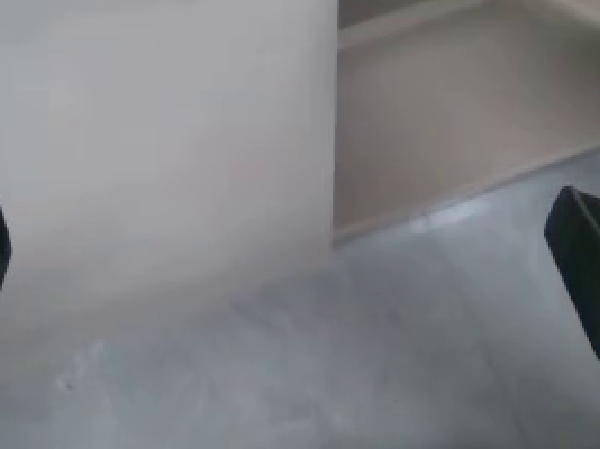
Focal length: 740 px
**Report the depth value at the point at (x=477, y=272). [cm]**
75.8 cm.

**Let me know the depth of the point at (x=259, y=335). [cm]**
72.7 cm.

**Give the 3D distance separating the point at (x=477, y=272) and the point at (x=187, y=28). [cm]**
51.8 cm.

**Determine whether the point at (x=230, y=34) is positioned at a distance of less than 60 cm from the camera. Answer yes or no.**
Yes.

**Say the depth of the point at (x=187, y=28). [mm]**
309 mm.

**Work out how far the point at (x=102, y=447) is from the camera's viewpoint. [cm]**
67.9 cm.

